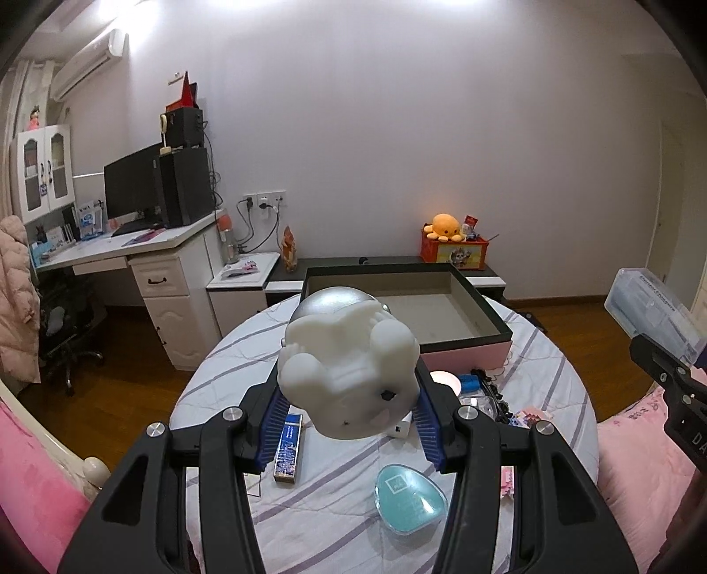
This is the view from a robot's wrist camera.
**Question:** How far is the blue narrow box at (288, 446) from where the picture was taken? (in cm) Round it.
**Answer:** Around 23 centimeters.

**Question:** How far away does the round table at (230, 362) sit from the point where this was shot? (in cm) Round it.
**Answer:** Around 35 centimeters.

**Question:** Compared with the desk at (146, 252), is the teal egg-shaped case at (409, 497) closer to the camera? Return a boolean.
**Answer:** True

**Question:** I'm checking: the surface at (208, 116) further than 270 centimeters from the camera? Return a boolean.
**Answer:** False

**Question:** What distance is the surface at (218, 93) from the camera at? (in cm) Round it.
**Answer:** Around 106 centimeters.

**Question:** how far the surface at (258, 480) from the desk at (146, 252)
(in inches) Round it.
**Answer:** Around 44 inches.

